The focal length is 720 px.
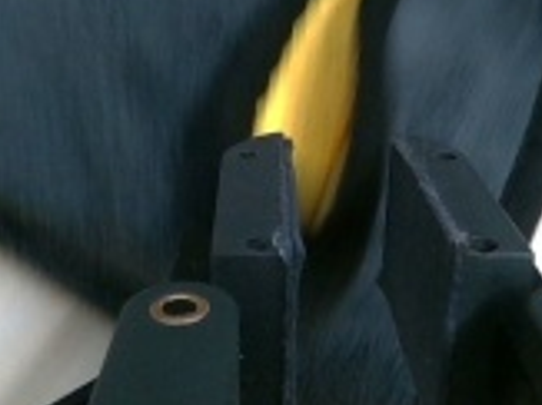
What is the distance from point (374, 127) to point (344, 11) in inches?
1.33

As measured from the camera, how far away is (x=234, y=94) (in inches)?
7.00

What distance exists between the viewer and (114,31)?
0.183 metres

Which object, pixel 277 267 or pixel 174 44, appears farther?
pixel 174 44

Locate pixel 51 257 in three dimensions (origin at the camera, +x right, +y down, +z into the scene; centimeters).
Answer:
(-4.7, 1.2, 15.8)

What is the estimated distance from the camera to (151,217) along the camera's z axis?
0.163 meters

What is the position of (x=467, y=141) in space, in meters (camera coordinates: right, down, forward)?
(0.050, -0.016, 0.181)

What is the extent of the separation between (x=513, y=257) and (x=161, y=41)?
130 mm

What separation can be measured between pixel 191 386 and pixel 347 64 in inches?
4.60

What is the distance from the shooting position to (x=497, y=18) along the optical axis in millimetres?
195

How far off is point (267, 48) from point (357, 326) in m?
0.074

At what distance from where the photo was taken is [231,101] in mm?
177

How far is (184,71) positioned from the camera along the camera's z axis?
0.595 feet

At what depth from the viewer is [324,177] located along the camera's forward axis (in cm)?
15.6

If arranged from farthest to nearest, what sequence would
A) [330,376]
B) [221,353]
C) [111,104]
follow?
[111,104]
[330,376]
[221,353]

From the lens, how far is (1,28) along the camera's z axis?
0.176m

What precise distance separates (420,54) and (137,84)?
7.0cm

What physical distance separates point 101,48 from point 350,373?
0.325ft

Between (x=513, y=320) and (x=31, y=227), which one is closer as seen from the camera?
(x=513, y=320)

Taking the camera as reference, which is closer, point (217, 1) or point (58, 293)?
point (58, 293)

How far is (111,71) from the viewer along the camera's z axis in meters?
0.177

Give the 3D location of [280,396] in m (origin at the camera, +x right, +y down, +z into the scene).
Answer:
(0.001, 0.022, 0.082)

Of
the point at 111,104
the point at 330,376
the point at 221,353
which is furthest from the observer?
the point at 111,104
